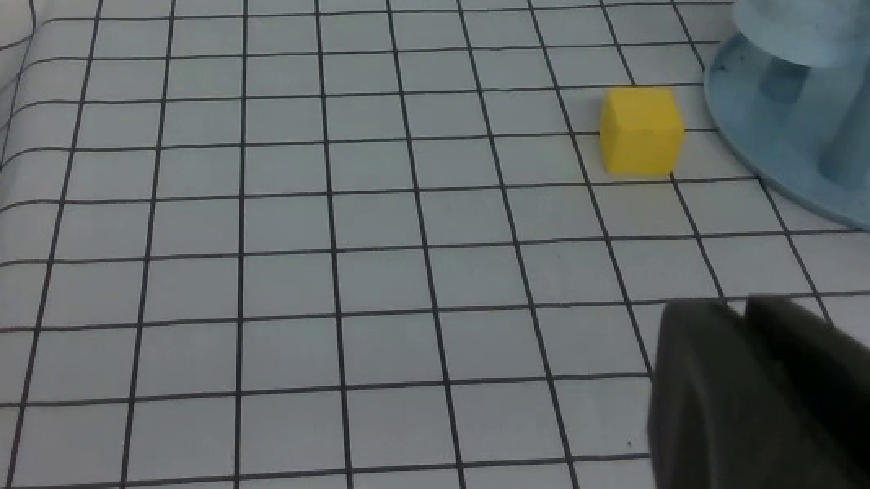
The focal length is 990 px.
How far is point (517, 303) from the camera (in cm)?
50.4
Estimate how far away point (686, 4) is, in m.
0.706
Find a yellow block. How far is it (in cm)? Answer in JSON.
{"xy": [641, 124], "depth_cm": 55.5}
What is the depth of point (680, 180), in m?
0.574
